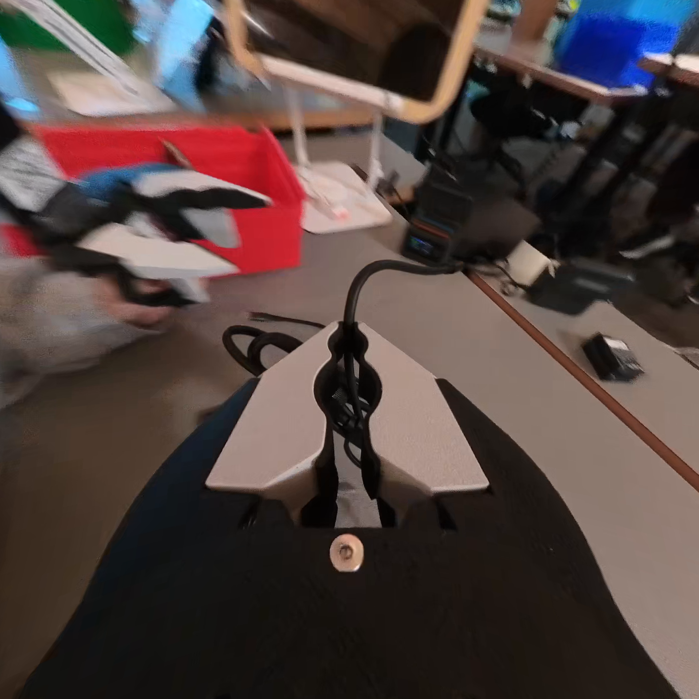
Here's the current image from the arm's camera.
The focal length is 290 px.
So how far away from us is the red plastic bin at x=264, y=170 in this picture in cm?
47.5 centimetres
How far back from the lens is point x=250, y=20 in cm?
40.0 centimetres
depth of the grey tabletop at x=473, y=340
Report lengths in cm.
37.9 centimetres
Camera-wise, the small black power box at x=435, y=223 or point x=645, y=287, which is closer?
the small black power box at x=435, y=223
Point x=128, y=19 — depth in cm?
71.7 centimetres
